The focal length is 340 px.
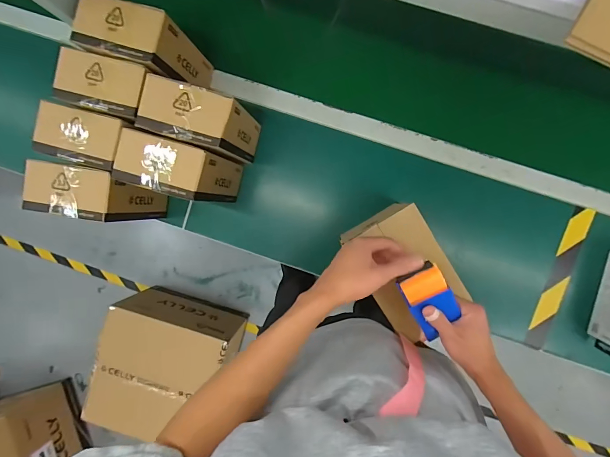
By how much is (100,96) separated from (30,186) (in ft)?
0.621

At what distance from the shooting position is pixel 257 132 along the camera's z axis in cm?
70.0

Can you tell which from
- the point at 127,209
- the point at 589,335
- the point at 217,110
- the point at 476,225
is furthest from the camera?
the point at 476,225

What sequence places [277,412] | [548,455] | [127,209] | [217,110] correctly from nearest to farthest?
[277,412]
[548,455]
[217,110]
[127,209]

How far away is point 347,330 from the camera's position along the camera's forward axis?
52.1 cm

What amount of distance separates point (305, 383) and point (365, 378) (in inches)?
2.90

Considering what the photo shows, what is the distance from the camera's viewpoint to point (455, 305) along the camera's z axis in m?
0.469

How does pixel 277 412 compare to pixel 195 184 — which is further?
pixel 195 184

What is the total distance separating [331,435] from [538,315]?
1.974 feet

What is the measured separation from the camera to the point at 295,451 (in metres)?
0.300

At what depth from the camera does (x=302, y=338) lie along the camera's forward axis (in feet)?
1.324

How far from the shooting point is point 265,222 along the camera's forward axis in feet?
3.051

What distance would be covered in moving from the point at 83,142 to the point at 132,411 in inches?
48.24

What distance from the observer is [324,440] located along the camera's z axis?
0.310m

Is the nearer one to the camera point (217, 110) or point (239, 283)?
point (217, 110)

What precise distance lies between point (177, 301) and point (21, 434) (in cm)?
80.5

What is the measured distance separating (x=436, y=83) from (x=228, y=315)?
45.12 inches

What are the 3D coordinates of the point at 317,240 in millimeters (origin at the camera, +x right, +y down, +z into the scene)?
(37, 35, 1038)

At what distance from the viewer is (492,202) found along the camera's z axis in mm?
839

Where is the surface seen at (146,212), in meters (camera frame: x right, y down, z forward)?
(-0.307, -0.031, 0.671)

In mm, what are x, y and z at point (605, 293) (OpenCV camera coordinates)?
(590, 128, 669)

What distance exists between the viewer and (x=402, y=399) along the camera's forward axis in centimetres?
38.3

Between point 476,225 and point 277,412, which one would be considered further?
point 476,225
